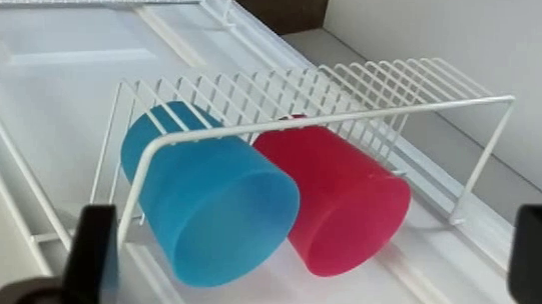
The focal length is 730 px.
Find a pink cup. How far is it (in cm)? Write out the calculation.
Position in the image: (355, 200)
Opposite edges: (316, 126), (366, 259)
Size in pixels = √((366 − 316)² + (259 − 126)²) = 142 px
Actual size ≈ 8.7 cm
Depth = focal length × actual size / size in pixels = 730 × 8.7 / 142 = 44.7 cm
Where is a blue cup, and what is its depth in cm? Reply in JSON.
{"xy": [216, 195], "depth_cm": 35.0}
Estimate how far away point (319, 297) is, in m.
0.46
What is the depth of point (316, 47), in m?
1.41
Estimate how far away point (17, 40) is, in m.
0.65
